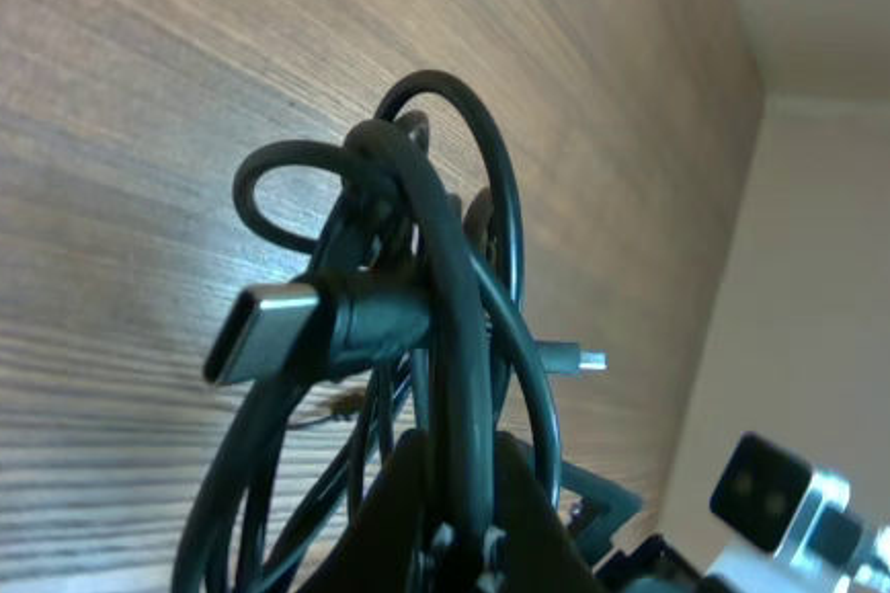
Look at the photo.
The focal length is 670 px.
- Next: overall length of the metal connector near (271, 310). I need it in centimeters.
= 1.6
